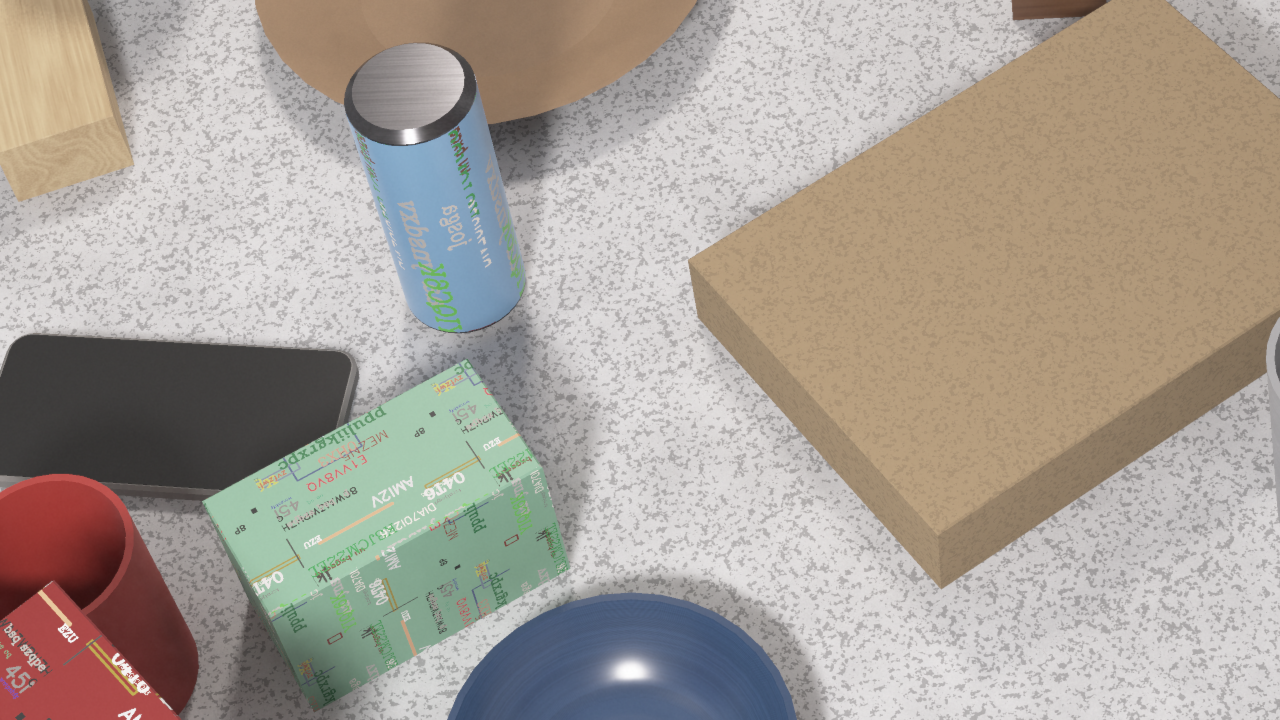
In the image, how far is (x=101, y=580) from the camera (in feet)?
3.536

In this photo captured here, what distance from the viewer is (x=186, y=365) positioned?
1.152 m

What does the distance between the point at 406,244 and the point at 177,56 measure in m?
0.226

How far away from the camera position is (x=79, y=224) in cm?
121.7

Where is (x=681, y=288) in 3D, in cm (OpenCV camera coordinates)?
(1.8, -3.1, 115.4)

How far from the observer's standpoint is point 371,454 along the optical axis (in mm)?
1031

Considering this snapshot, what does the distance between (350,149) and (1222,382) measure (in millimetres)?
406

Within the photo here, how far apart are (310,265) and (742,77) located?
21.3 centimetres

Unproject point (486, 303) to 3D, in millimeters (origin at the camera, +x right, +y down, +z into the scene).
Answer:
(-65, -24, 1138)

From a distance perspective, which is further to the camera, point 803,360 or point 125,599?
point 803,360

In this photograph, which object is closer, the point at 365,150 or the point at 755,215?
the point at 365,150

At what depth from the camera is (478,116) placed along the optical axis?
106.5 centimetres

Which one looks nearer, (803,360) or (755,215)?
(803,360)

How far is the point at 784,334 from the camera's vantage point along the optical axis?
3.549ft

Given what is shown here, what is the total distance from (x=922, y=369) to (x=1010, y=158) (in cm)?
11.2

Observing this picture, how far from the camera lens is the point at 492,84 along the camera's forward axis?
4.022 ft

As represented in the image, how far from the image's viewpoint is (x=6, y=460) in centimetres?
113.5
